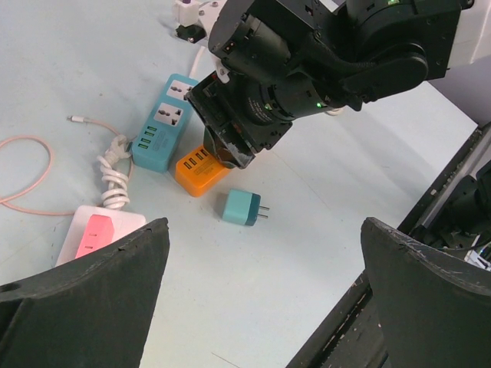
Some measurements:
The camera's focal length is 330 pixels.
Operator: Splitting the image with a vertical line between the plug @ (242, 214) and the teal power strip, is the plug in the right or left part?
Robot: right
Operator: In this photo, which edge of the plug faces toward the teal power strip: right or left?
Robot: left
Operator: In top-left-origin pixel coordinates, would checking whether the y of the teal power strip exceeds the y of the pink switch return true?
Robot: no
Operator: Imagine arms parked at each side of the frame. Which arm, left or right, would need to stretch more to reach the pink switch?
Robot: right
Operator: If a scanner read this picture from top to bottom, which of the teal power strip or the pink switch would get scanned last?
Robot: the pink switch
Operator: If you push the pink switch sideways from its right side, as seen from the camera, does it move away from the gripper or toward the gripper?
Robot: away from the gripper
